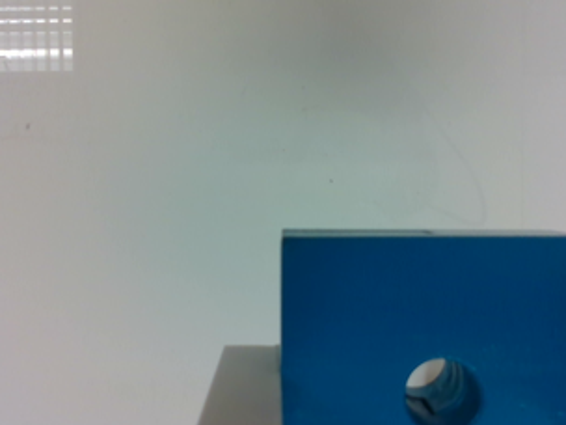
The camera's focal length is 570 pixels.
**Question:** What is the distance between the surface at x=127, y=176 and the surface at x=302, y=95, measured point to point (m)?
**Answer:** about 0.542m

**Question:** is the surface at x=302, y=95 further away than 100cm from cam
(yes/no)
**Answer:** yes

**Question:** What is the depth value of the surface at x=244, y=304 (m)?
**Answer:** about 1.630m

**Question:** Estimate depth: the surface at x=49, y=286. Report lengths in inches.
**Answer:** about 64.1in

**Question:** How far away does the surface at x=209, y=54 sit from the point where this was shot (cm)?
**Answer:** about 160.7cm

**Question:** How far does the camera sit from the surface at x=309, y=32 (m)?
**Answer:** about 1.605m

